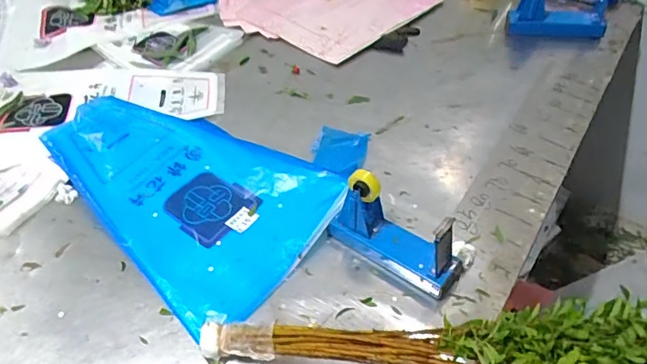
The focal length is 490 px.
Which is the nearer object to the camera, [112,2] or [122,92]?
[122,92]

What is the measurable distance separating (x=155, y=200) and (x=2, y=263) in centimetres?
24.7

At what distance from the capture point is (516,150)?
34.93 inches

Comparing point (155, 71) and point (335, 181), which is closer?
point (335, 181)

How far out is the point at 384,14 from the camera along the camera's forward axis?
1.18m

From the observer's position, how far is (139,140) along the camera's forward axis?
0.92 m

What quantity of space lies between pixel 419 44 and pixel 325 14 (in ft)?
0.80

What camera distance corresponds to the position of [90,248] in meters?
0.77

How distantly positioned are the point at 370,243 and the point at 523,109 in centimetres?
44.8

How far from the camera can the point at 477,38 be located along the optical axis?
1.11 m

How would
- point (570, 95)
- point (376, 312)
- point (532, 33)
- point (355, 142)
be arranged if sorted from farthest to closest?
point (532, 33) → point (570, 95) → point (355, 142) → point (376, 312)

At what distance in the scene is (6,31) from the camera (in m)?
1.19

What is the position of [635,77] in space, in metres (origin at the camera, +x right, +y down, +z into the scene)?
(0.868, -0.291, 1.358)

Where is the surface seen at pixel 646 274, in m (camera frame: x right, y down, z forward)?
(1.016, 0.291, 1.537)

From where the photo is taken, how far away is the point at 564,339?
435mm

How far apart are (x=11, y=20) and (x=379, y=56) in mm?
915

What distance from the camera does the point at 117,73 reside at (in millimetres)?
1085

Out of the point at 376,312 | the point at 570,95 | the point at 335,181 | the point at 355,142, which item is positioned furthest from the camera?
the point at 570,95

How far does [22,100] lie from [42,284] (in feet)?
1.60

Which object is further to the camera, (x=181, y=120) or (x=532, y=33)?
(x=532, y=33)

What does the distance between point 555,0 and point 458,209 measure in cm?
72.7

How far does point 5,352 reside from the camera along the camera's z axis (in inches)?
25.89

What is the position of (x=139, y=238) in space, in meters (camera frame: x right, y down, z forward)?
(-0.288, 0.089, 0.768)
